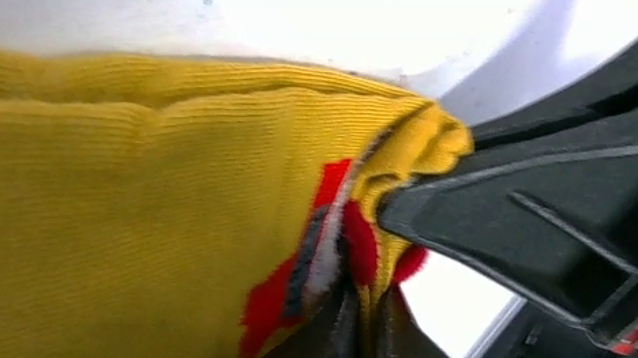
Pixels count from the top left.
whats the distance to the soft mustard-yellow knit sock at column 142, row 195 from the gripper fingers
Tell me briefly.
That's about 7.8 centimeters.
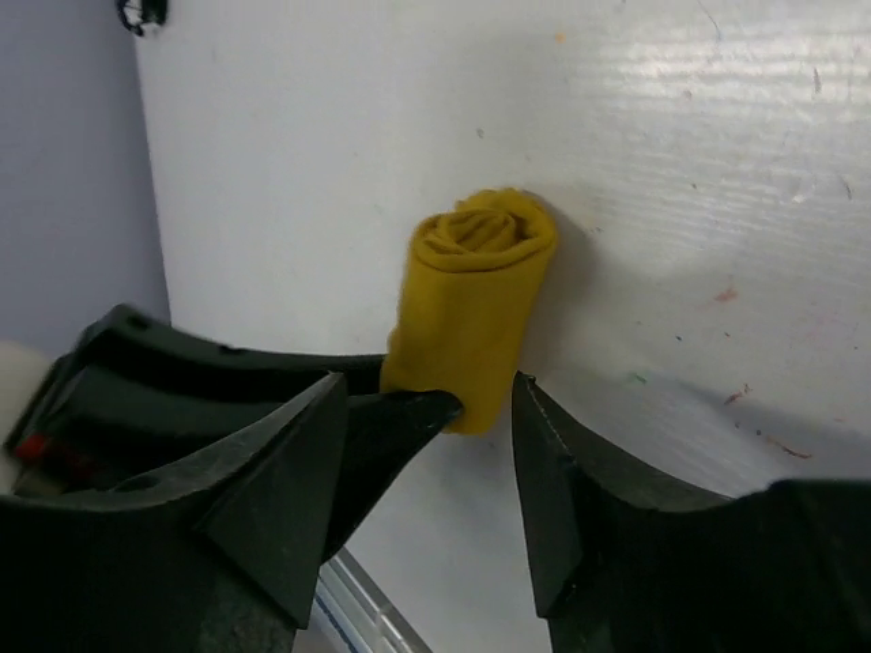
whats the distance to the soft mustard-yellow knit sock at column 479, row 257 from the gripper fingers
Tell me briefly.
That's about 4.1 centimeters.
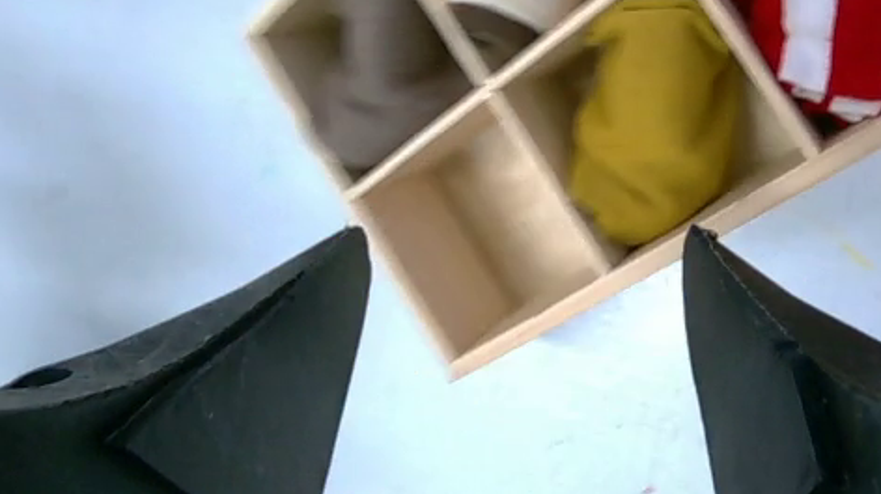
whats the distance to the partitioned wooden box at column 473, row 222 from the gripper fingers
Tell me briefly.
That's about 17.0 centimeters.
